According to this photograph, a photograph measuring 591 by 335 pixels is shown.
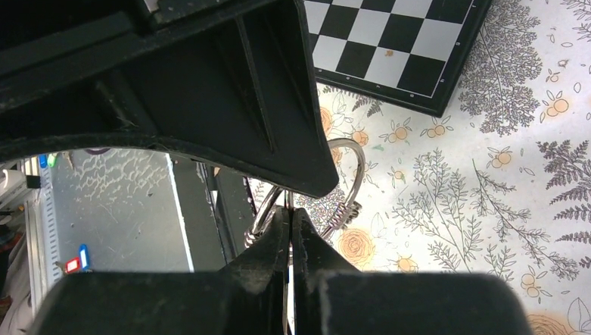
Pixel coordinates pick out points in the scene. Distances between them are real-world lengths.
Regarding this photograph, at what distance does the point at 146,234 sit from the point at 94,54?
0.489 meters

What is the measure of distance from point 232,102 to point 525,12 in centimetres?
31.8

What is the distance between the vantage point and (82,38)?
0.237ft

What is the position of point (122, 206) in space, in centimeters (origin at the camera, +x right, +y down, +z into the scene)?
(-29.1, 6.5, 54.3)

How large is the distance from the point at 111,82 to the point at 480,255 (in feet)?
1.039

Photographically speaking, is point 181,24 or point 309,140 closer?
point 181,24

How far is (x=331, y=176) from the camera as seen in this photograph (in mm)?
141

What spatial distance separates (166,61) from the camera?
0.319ft

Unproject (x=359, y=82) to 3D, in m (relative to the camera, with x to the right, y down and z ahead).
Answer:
(0.067, -0.088, 0.345)

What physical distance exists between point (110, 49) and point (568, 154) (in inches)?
13.14

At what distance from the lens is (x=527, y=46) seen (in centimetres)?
29.4

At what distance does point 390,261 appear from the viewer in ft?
1.081

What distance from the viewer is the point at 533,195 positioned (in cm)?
27.9

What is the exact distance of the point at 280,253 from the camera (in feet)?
0.299

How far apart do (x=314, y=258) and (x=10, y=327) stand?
3.205 feet

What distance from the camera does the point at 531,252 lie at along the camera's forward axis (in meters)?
0.275

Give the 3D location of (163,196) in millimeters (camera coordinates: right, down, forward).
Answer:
(-202, 45, 496)

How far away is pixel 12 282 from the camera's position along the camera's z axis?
0.749 metres

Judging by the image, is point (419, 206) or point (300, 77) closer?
point (300, 77)

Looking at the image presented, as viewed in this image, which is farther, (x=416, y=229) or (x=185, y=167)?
(x=185, y=167)

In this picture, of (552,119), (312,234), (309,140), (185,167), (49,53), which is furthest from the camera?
(185,167)

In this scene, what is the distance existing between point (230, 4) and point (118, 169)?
55.1 centimetres

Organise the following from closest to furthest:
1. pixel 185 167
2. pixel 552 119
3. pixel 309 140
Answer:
pixel 309 140 → pixel 552 119 → pixel 185 167
